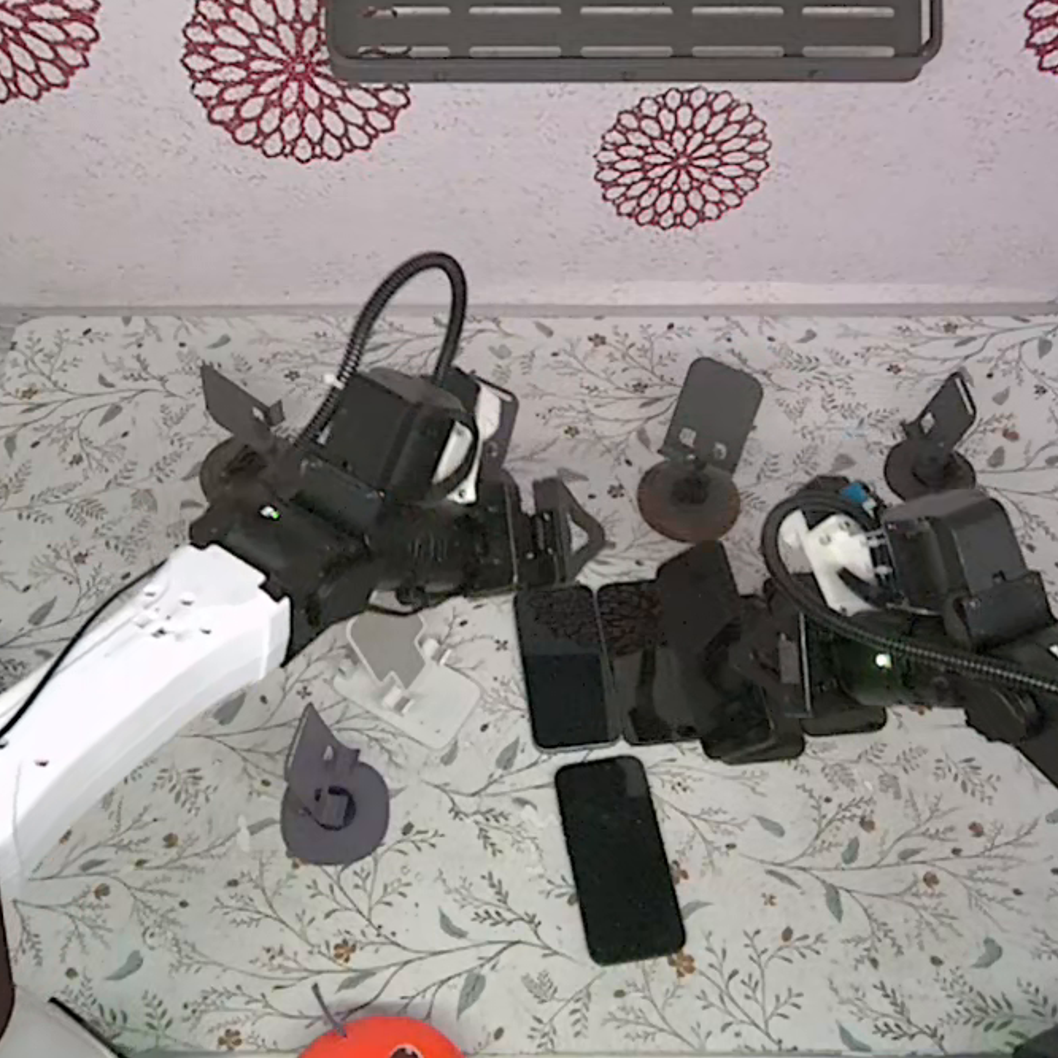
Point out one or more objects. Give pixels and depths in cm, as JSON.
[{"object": "black stand", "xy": [952, 407], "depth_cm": 103.5}, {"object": "grey round stand front", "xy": [335, 804], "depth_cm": 84.9}]
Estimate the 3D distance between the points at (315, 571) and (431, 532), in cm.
12.6
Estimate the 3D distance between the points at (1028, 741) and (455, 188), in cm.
76.6
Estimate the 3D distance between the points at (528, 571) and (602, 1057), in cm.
35.8
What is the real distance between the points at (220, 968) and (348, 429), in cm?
44.5
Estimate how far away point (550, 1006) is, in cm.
81.6
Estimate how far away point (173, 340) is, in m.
1.224
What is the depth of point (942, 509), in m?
0.639
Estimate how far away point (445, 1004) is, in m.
0.817
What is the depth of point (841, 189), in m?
1.184
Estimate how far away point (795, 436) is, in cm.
114.4
